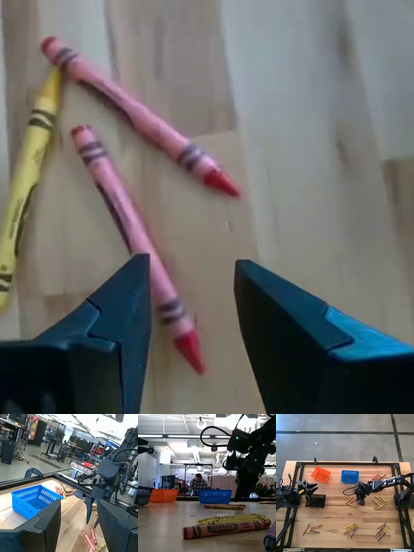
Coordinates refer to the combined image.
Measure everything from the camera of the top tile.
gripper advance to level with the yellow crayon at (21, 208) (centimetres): 3
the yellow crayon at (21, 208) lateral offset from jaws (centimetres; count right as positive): -6
